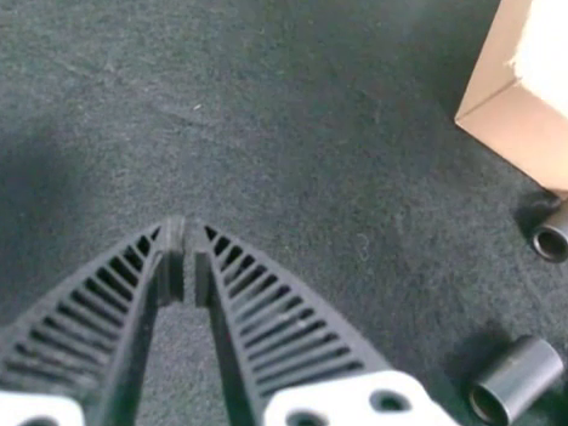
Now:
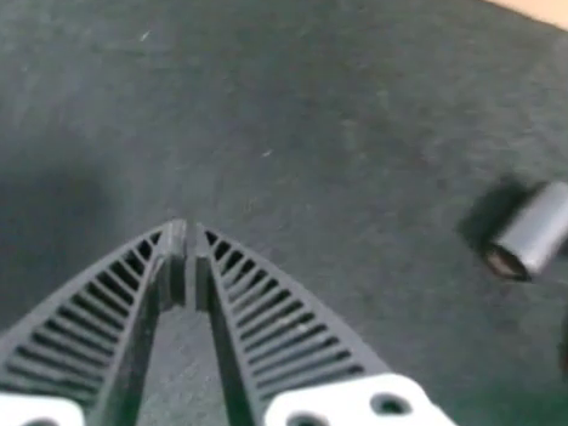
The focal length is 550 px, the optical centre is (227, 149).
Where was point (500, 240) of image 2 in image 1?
[482, 383]
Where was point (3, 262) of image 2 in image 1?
[14, 291]
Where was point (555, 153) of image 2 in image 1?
[538, 311]
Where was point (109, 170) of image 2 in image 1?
[137, 225]
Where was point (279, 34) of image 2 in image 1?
[318, 137]
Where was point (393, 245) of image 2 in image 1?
hidden
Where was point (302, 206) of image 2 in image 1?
hidden
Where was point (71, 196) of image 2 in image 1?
[95, 240]
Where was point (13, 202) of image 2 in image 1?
[39, 233]
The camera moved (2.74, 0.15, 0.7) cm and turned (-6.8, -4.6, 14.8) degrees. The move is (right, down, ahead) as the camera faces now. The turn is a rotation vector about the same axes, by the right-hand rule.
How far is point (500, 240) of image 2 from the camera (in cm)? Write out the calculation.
Same point in image 1: (482, 383)
Lens distortion: small
With the camera's turn undone = (482, 383) rotated by (6.8, 4.6, -14.8) degrees = (572, 241)
Disparity in x = 572 − 500 = 72 px
Pixels from centre = 572 − 227 = 345 px
Depth = (focal length × move right − pixels from centre × move ahead) / disparity = (550 × 2.74 − 345 × 0.7) / 72 = (1507 − 241.5) / 72 = 1265.5 / 72 = 17.6 cm
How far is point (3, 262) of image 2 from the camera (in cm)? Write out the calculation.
Same point in image 1: (14, 291)
Lens distortion: small
With the camera's turn undone = (14, 291) rotated by (6.8, 4.6, -14.8) degrees = (101, 262)
Disparity in x = 101 − 3 = 98 px
Pixels from centre = 101 − 227 = -126 px
Depth = (focal length × move right − pixels from centre × move ahead) / disparity = (550 × 2.74 − (-126) × 0.7) / 98 = (1507 − (-88.2)) / 98 = 1595.2 / 98 = 16.3 cm
